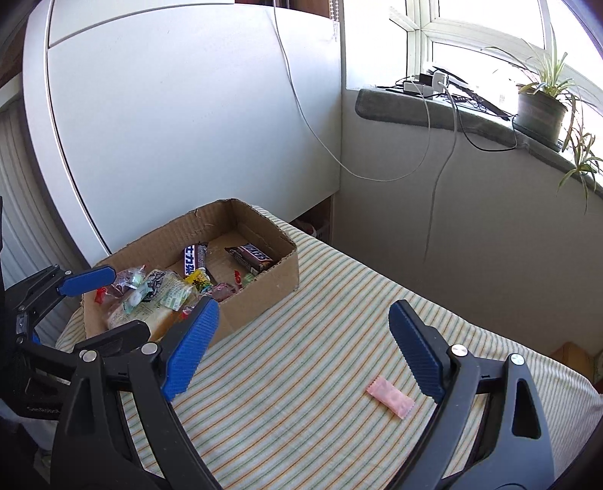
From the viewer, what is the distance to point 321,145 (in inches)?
21.97

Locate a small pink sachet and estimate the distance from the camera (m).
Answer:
(390, 396), 0.172 m

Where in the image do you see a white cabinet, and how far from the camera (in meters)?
(167, 110), 0.260 meters

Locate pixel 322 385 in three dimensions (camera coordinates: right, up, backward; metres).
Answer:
(0.020, -0.131, -0.190)

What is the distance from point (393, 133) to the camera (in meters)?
0.486

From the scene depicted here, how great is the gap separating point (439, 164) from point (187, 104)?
1.686 ft

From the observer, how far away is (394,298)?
0.258 metres

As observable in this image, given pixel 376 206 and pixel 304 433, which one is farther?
pixel 376 206

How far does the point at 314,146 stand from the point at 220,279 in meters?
0.409

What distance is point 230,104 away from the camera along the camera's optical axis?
0.333 m

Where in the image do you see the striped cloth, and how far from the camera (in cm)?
(301, 377), 19.7 cm

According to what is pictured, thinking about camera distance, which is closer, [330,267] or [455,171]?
[330,267]

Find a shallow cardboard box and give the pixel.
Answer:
(278,279)

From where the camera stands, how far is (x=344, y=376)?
196mm

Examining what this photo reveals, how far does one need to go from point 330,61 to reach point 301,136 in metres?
0.217

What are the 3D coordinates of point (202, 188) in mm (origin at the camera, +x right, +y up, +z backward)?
(-171, 98, -374)

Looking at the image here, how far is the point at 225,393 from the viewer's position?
0.183 meters

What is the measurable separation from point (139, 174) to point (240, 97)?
0.212 metres

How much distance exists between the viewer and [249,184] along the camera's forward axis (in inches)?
17.73

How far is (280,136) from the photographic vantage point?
451 mm

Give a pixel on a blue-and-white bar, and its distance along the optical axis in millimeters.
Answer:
[192, 259], 286 millimeters

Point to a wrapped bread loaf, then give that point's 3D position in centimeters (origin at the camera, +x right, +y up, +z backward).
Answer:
(156,309), at (-15.1, -6.8, -20.4)

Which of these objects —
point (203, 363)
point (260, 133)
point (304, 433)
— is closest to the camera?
point (304, 433)
